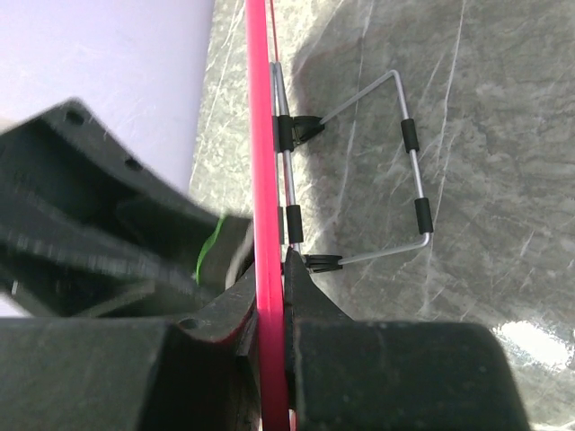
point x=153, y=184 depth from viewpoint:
0.16 m.
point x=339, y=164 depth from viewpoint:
0.36 m.
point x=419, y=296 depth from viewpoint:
0.28 m.
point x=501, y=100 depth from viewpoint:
0.23 m.
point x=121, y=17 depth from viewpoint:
0.62 m.
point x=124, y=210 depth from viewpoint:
0.17 m.
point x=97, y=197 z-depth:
0.17 m.
